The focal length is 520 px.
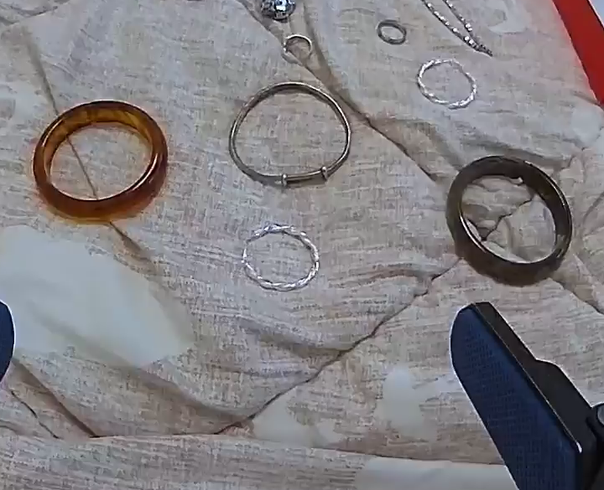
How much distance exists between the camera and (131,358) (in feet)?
0.709

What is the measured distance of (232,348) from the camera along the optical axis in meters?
0.223

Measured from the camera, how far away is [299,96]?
0.984 ft

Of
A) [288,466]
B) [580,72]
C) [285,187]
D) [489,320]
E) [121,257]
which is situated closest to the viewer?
[489,320]

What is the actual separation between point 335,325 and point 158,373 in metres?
0.081

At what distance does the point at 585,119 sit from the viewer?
0.984ft

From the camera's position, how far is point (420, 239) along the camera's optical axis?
260 mm

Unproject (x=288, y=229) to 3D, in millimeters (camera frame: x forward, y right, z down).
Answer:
(263, -7, -8)

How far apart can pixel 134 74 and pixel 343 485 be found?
0.254 m

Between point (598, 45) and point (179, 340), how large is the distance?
332 mm

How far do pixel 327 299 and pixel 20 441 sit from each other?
15.1cm

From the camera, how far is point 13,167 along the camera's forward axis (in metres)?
0.254

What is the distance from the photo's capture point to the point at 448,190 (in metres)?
0.274

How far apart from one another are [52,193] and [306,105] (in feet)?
0.506

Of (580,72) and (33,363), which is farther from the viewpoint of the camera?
(580,72)

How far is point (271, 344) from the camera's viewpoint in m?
0.227

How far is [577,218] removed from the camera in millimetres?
268

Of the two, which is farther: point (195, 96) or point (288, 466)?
point (195, 96)

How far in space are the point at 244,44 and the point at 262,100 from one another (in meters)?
0.046

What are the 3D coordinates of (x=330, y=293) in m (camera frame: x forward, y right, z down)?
(0.245, 0.014, 0.023)

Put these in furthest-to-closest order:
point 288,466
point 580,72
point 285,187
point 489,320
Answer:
point 580,72 > point 285,187 > point 288,466 > point 489,320

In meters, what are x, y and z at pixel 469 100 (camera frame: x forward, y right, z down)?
(0.301, 0.106, -0.086)

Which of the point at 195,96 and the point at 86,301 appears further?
the point at 195,96
